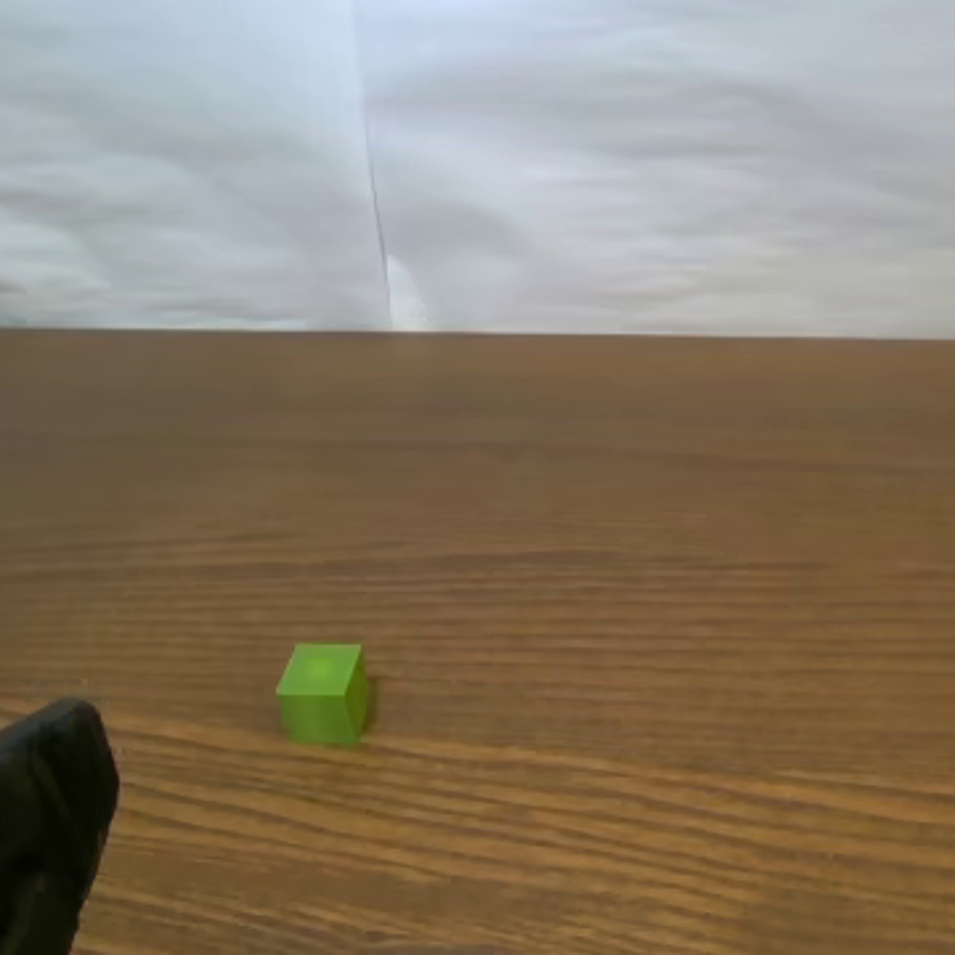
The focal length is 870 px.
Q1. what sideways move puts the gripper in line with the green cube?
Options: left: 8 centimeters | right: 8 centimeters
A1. left: 8 centimeters

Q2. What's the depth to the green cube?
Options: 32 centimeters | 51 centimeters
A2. 32 centimeters

